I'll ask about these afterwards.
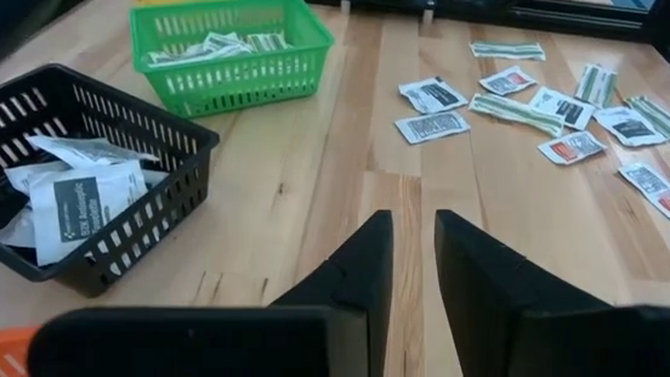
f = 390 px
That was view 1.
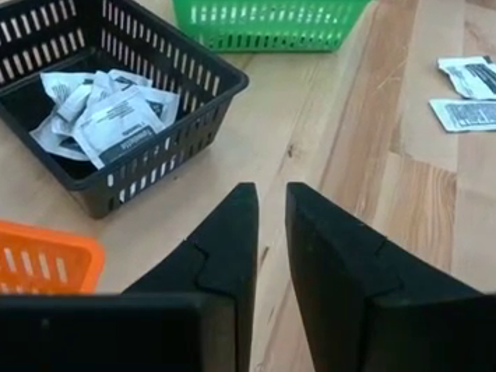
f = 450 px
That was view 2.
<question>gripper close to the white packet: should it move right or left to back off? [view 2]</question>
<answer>left</answer>
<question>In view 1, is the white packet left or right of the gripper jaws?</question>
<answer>right</answer>
